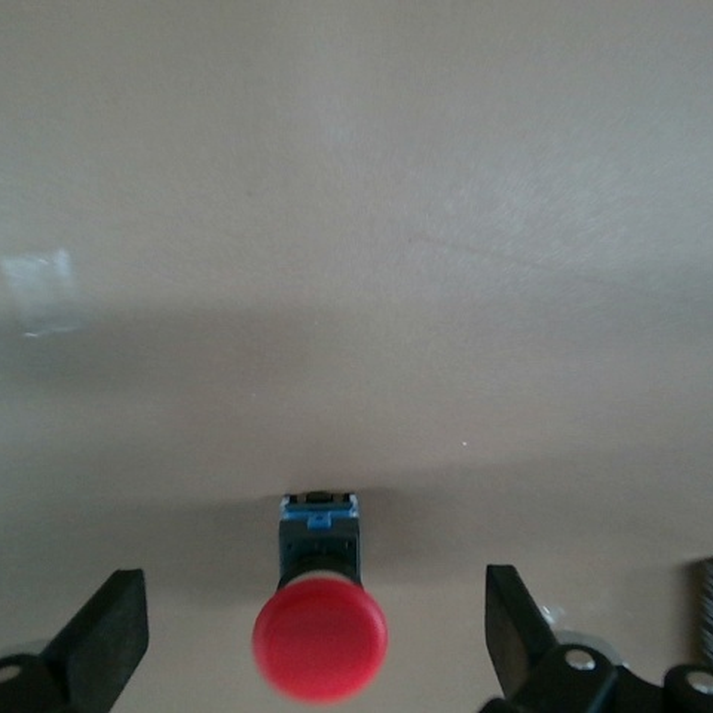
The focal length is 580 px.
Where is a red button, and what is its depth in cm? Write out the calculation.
Pixel: (318, 637)
Edge pixels: (253, 640), (386, 640)
Size in the image = 386 - 253 = 133 px
True size ~ 3.8 cm
Depth = focal length * true size / size in the image = 580 * 3.8 / 133 = 16.6 cm
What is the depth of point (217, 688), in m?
0.243
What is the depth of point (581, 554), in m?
0.246
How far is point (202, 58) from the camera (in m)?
0.206
